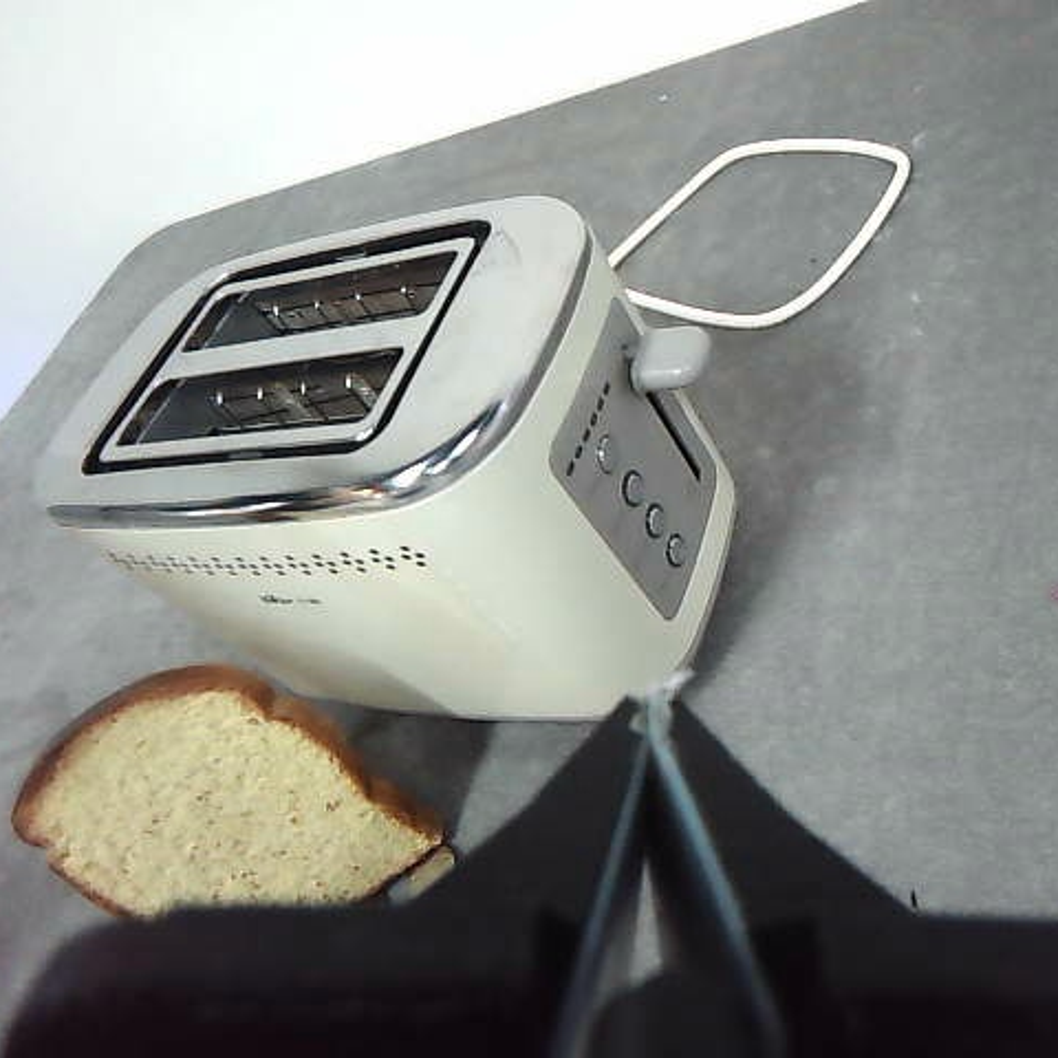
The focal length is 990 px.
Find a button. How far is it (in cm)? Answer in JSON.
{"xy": [633, 486], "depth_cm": 37.8}
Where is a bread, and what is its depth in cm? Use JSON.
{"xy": [201, 787], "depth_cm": 38.1}
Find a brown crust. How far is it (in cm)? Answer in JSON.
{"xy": [197, 677], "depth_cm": 38.5}
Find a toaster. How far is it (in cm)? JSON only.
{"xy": [408, 452], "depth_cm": 31.7}
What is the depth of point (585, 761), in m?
0.108
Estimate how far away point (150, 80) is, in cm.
88.5
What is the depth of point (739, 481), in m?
0.501
